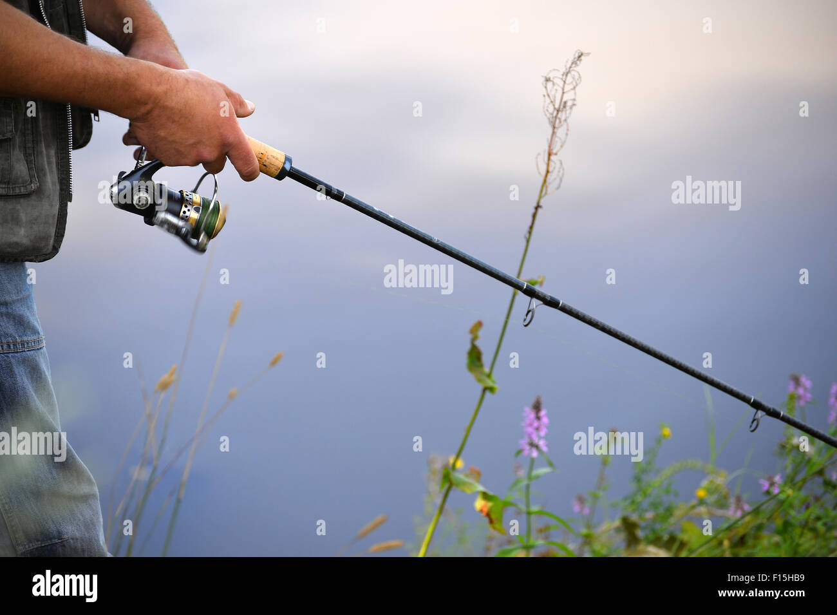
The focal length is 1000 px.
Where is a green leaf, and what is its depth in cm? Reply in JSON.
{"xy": [478, 360], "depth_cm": 101.8}
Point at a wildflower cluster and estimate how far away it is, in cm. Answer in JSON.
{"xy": [534, 429], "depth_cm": 116.0}
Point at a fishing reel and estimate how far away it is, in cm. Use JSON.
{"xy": [169, 204], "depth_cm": 89.4}
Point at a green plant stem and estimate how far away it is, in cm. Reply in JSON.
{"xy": [496, 355], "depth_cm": 103.2}
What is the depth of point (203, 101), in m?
0.852
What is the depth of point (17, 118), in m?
0.829
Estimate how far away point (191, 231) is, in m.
0.905
